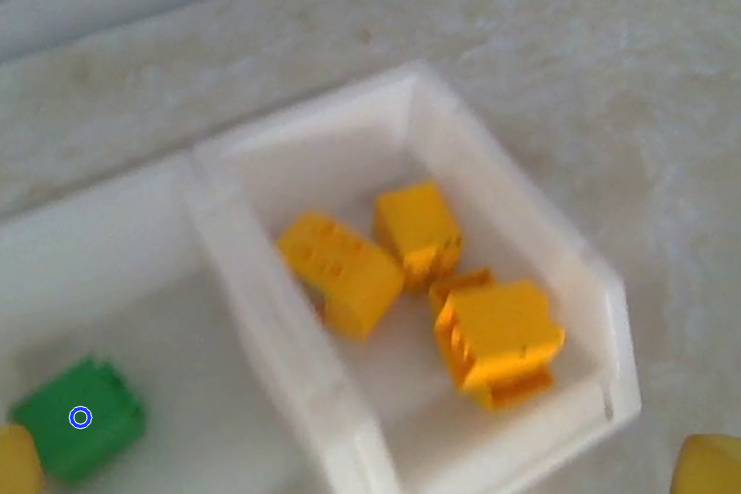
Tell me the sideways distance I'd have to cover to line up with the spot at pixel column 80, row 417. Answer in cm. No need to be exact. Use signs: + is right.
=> -11
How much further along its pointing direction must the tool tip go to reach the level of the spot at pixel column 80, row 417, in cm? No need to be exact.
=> 13
